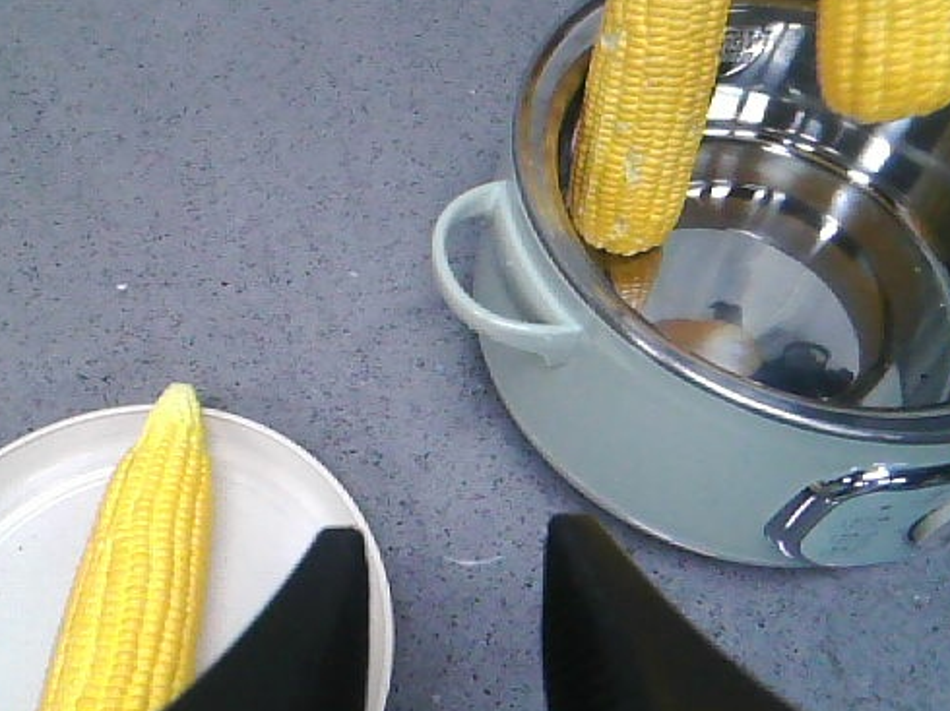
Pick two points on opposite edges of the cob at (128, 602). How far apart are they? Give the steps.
Physical size ~ 4.5 cm
Edges: (72, 587), (198, 621)
Size in the image = sqrt((198 - 72)**2 + (621 - 587)**2) = 131 px
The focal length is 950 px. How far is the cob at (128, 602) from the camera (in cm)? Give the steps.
Depth = focal length * physical size / size in the image = 950 * 4.5 / 131 = 32.6 cm
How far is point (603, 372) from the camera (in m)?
0.334
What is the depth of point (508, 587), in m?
0.401
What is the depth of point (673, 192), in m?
0.404
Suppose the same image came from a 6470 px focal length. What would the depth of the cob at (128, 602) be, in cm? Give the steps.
Depth = focal length * physical size / size in the image = 6470 * 4.5 / 131 = 222.3 cm
